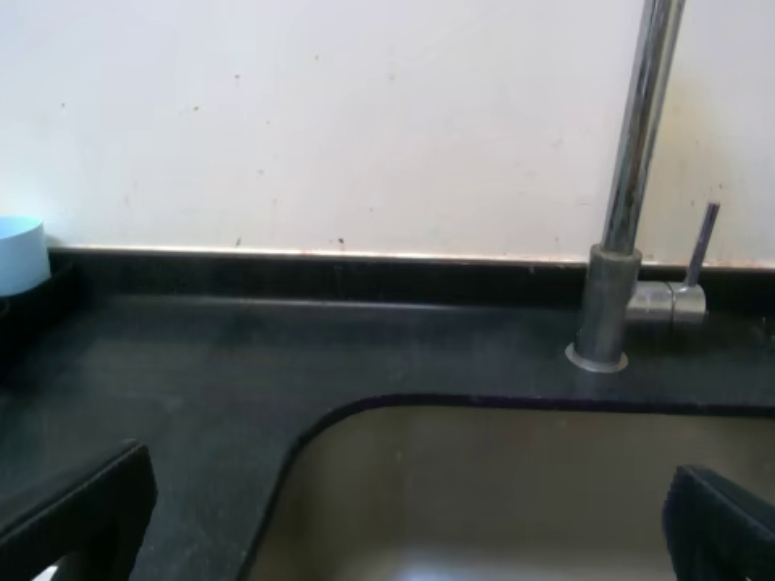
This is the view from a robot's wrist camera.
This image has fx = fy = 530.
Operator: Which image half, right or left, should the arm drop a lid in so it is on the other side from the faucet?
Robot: left
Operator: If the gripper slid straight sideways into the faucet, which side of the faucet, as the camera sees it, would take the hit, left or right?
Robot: left
